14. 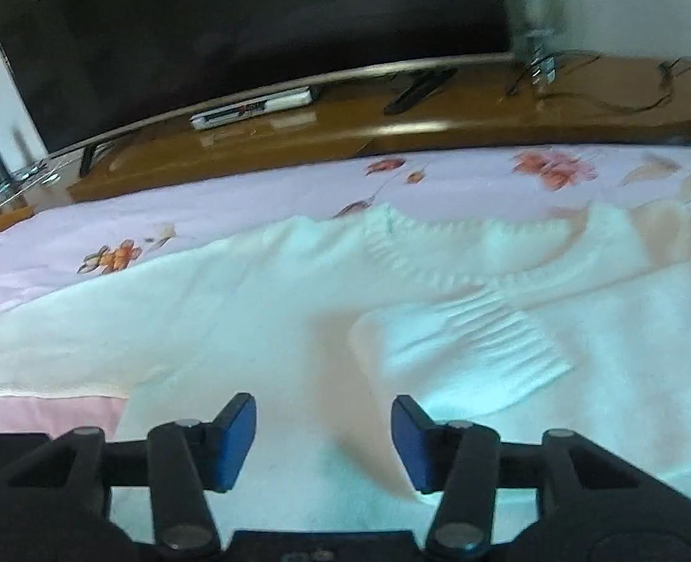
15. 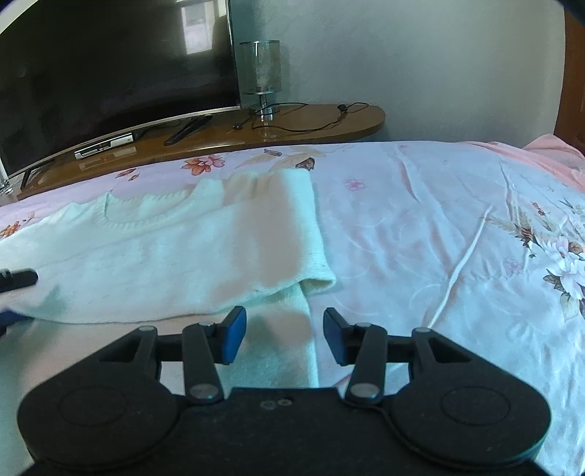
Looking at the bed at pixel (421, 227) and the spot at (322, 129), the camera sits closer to the bed at pixel (421, 227).
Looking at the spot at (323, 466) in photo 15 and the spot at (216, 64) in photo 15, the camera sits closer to the spot at (323, 466) in photo 15.
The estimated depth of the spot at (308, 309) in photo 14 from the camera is 11.0 in.
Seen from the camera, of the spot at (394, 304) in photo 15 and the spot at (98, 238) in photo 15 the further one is the spot at (98, 238) in photo 15.
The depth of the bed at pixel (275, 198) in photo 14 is 16.5 in.
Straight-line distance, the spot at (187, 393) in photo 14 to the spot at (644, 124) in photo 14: 27.9 in.
